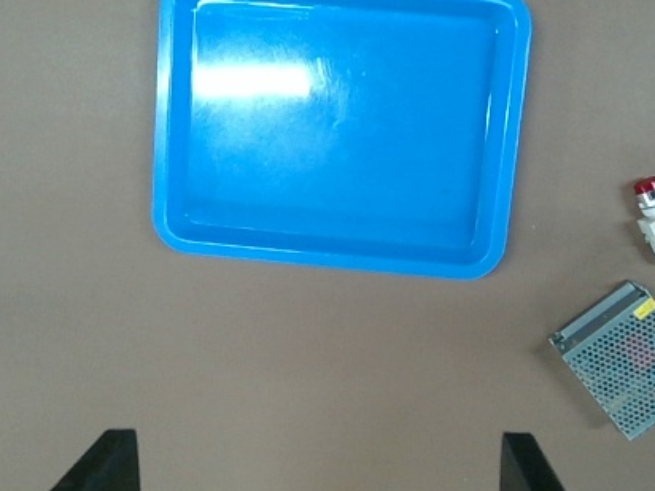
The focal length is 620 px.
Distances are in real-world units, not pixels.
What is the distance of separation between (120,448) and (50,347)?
0.567 metres

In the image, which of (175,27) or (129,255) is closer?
(175,27)

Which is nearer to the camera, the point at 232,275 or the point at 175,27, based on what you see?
the point at 175,27

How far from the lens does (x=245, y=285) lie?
62.3 cm

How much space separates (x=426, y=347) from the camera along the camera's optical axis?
617mm

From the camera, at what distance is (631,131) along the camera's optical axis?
22.23 inches

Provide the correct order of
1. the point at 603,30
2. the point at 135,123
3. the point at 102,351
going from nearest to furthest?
the point at 603,30, the point at 135,123, the point at 102,351

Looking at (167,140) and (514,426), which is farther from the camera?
(514,426)

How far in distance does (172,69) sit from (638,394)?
20.96 inches

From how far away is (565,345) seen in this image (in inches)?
22.69

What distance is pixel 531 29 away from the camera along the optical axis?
21.97 inches

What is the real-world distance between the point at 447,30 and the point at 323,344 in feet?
1.071

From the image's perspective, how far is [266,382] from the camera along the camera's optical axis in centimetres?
63.9

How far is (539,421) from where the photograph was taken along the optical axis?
0.620 m

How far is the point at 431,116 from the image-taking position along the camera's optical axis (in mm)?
578

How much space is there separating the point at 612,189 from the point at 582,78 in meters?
0.110

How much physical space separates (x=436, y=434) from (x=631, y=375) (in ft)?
0.655

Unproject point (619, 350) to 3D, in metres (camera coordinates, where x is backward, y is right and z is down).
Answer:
(-0.562, 0.273, 0.098)

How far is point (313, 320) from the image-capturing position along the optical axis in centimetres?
62.3

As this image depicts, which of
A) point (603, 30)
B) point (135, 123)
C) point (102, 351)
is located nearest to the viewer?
point (603, 30)

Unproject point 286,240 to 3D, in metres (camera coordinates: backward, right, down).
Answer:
(-0.600, -0.038, -0.005)

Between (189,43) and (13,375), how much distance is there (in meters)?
0.391

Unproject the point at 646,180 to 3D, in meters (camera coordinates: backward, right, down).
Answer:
(-0.562, 0.300, -0.061)
